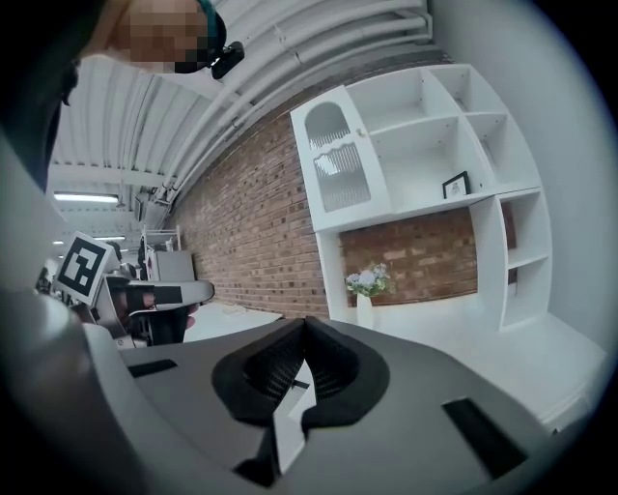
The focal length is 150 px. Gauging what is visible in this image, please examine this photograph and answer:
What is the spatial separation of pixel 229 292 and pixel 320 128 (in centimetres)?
152.7

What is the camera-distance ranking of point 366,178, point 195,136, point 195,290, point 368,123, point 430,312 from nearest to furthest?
point 195,290, point 366,178, point 430,312, point 368,123, point 195,136

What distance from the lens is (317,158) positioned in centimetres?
51.2

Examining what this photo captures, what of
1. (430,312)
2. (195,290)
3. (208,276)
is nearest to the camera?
(195,290)

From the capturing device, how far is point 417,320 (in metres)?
0.505

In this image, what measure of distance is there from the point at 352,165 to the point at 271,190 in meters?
0.692

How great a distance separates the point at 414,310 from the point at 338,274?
1.337 ft

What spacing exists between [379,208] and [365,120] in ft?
1.811

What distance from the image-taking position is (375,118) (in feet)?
1.857

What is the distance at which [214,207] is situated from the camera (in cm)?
139.1

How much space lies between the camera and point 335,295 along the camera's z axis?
0.589 m

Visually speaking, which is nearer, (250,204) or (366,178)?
(366,178)

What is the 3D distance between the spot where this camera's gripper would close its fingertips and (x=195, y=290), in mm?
121

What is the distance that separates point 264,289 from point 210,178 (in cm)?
144.0

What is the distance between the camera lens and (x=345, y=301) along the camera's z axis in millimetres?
689

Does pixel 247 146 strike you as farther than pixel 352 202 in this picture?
Yes

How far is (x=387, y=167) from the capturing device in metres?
0.583

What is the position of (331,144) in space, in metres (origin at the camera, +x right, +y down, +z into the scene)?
(0.090, -0.372, 0.476)

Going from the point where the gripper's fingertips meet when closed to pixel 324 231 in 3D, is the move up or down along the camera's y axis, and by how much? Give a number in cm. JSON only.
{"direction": "up", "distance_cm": 10.4}

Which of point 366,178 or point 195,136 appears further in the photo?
point 195,136

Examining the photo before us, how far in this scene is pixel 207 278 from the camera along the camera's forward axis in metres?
1.569

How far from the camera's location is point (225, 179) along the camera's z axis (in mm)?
1282

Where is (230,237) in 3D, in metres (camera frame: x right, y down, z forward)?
(-0.719, -0.068, 1.265)

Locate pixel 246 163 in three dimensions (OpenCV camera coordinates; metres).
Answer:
(-0.529, -0.705, 1.124)

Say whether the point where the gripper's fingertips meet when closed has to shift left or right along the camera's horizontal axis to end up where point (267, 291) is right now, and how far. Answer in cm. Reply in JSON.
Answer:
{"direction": "left", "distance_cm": 29.6}

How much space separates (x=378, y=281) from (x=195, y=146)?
77.04 inches

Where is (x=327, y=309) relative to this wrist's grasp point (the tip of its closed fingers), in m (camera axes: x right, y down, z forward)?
(0.132, 0.346, 0.736)
